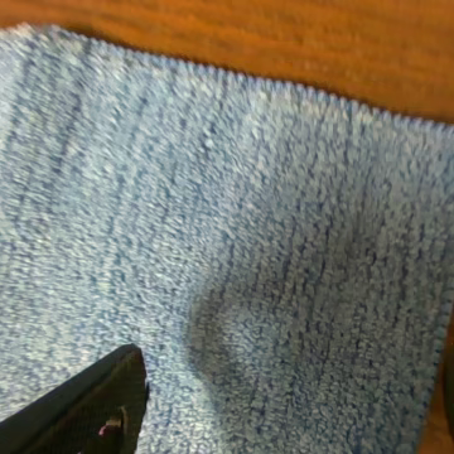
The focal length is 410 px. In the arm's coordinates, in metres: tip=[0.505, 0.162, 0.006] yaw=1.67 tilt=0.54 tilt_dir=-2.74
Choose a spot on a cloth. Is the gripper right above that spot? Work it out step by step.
Cloth: at (179, 207)
Where the gripper would land: (298, 360)
Gap right in the image ≈ -0.034 m
Gap up in the image ≈ 0.042 m
Image right, in the arm's axes = (cos(yaw), sin(yaw)) = (cos(1.67), sin(1.67)) = (-0.099, 0.995)
Image up, in the arm's axes = (-sin(yaw), cos(yaw)) = (-0.995, -0.099)
Move = gap right · image right + gap up · image up = -0.034 · (-0.099, 0.995) + 0.042 · (-0.995, -0.099) = (-0.038, -0.038) m
Goal = tip + move = (0.505, 0.162) + (-0.038, -0.038) = (0.467, 0.124) m
Length of the move = √((-0.038)² + (-0.038)²) = 0.054 m
Lined up (within 0.02 m)? 0.054 ≥ 0.02, so no
